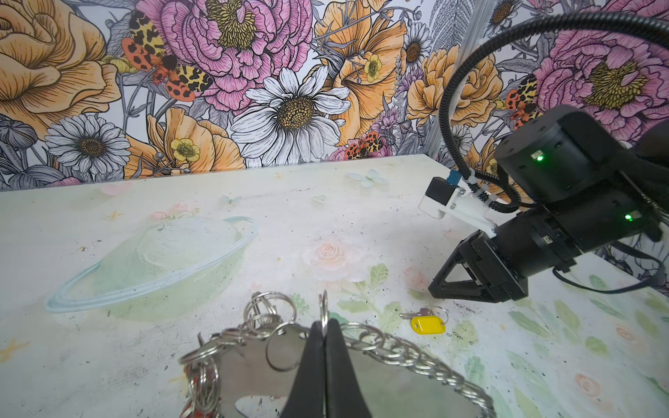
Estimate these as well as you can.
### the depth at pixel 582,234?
About 0.21 m from the camera.

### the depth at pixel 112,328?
About 0.27 m from the camera.

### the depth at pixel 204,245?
About 0.39 m from the camera.

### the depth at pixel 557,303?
About 0.39 m from the camera.

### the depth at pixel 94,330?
About 0.27 m from the camera.

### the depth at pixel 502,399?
About 0.27 m from the camera.

